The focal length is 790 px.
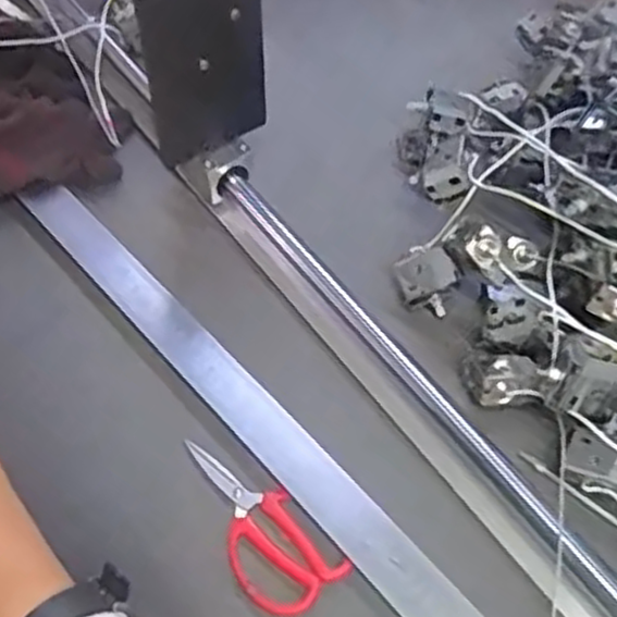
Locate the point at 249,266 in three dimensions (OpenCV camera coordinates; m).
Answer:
(-0.049, -0.035, 0.656)

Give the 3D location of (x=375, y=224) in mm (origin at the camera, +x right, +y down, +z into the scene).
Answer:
(60, -75, 727)

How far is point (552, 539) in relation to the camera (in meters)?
0.485

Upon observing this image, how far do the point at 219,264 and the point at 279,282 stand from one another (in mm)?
54

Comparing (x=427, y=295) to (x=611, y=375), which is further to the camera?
(x=427, y=295)

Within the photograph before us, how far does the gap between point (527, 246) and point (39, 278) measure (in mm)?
390

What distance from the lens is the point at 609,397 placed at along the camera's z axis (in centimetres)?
55.4

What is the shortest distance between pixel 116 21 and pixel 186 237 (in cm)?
29.4

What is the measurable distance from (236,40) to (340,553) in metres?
0.384

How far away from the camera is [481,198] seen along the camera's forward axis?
703 millimetres

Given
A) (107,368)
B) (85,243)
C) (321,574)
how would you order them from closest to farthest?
(321,574) < (107,368) < (85,243)

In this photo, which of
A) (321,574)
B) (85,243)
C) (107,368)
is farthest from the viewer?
(85,243)

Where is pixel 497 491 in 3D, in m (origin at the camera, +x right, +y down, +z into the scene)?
(0.122, 0.119, 0.516)

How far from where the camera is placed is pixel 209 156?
2.181 ft

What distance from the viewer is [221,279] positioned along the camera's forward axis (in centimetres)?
64.8

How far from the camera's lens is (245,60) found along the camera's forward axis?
631mm

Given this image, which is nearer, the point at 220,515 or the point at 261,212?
the point at 220,515

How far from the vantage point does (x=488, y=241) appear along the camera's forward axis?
56.3 centimetres

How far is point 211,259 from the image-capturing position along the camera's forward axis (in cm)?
66.1

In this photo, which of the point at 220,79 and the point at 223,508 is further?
the point at 220,79

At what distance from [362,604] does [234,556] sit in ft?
0.280

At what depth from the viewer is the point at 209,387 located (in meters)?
0.560

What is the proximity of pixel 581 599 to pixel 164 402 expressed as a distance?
304mm
